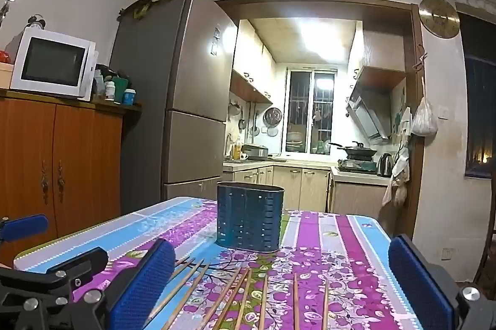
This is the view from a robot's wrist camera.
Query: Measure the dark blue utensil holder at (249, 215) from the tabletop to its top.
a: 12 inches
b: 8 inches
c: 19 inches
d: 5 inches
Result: d
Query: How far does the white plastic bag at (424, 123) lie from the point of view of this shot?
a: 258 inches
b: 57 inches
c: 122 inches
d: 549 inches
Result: b
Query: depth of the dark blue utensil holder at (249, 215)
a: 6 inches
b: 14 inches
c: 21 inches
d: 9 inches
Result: c
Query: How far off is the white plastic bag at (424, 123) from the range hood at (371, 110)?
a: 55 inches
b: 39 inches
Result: b
